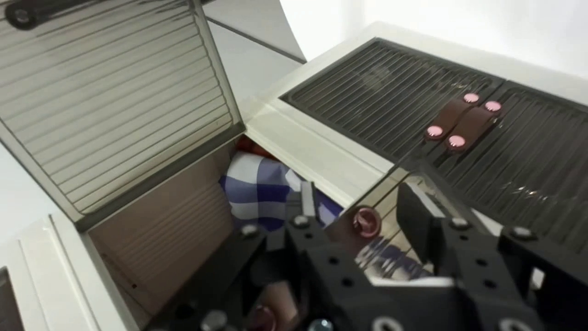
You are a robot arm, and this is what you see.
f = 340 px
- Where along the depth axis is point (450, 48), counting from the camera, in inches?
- 18.4 in.
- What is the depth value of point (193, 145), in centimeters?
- 39.1 cm.
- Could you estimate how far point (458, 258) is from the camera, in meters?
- 0.098 m.
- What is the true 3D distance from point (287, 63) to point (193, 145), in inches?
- 34.4 in.
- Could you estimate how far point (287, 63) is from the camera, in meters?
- 1.192 m.
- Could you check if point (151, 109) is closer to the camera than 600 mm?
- Yes.
